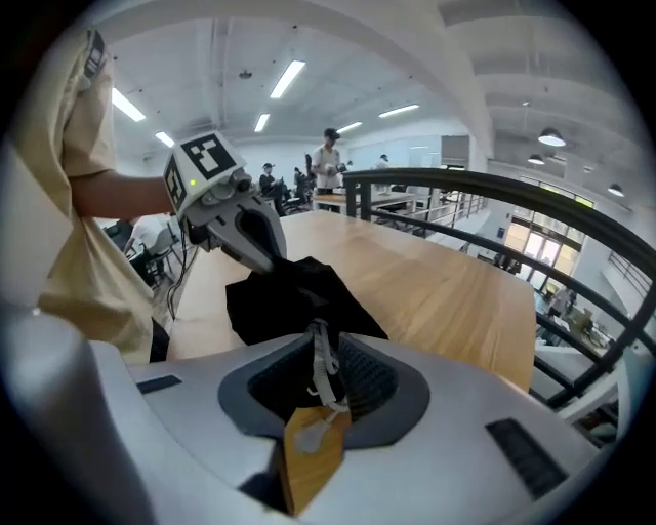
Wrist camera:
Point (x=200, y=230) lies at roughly six inches from the camera.
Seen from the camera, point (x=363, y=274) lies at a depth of fifteen inches.
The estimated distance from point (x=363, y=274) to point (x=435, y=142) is two hundred eight inches.
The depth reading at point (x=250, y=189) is seven inches.
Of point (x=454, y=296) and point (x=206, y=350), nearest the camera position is point (x=206, y=350).
